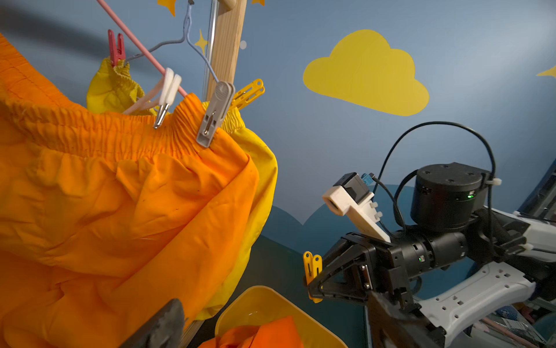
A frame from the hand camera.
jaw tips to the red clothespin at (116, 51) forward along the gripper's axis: 31 cm.
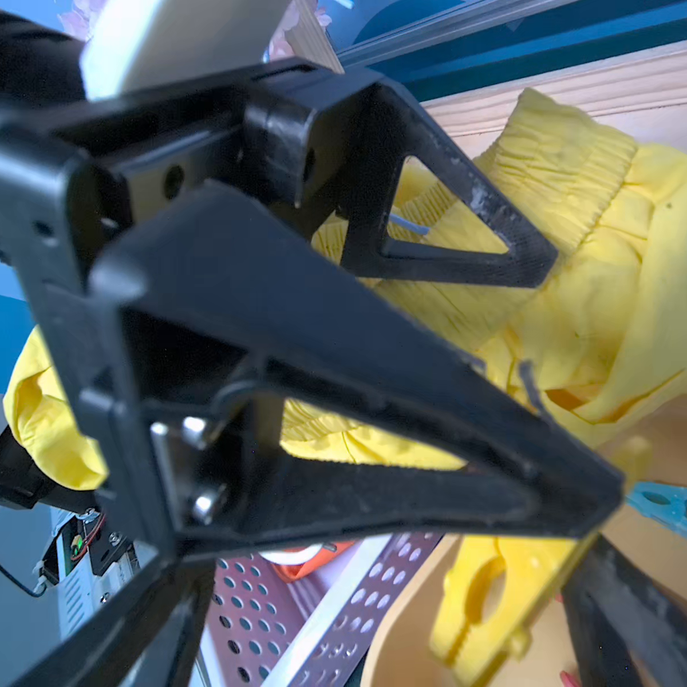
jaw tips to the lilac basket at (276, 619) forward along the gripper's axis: 9 cm.
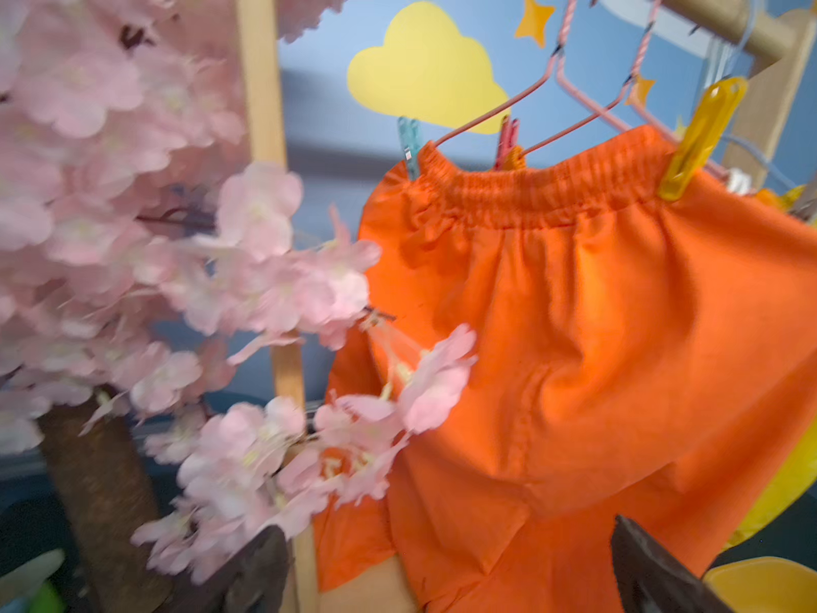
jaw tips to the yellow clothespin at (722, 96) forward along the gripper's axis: 14 cm.
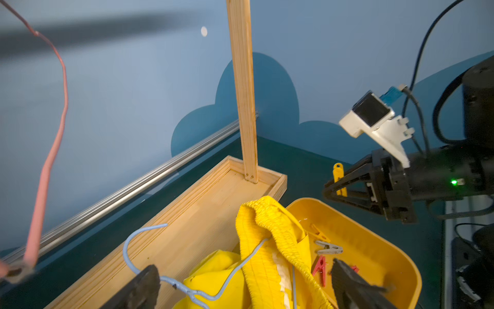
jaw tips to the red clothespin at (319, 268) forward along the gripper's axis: 17 cm.
